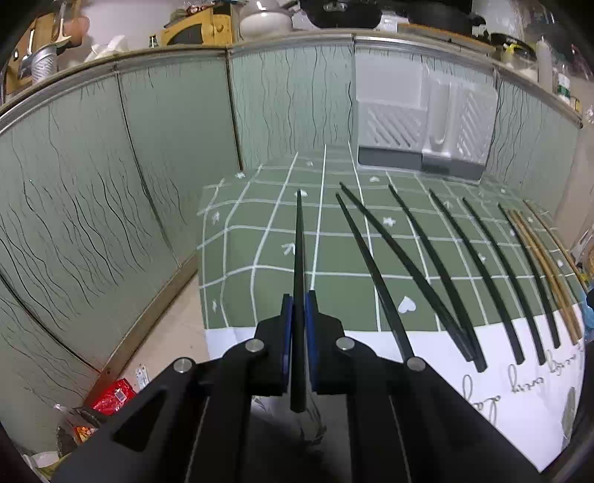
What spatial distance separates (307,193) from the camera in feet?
0.903

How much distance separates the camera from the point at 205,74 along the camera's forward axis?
1.817ft

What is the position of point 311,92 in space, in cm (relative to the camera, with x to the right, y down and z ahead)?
(4.8, -49.0, 61.1)

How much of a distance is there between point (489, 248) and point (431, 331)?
0.465 ft

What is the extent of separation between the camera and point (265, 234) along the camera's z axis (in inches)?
8.49

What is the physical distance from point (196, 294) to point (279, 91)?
0.754 metres

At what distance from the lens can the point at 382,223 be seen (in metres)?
0.224

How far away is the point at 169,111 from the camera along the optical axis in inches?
19.26

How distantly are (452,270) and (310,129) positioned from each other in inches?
26.68

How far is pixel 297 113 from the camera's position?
0.675 m

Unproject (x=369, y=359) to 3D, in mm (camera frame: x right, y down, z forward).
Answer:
(24, 38, 67)

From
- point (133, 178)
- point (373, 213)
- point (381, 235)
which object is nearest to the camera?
point (381, 235)

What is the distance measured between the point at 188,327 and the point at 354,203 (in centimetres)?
64.0

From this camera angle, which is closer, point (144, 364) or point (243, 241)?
point (243, 241)

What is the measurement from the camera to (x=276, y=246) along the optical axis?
0.203 metres

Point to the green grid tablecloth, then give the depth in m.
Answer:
(259,222), 0.231 m

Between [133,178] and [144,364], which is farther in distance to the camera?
[144,364]

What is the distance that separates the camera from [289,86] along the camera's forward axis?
24.38 inches
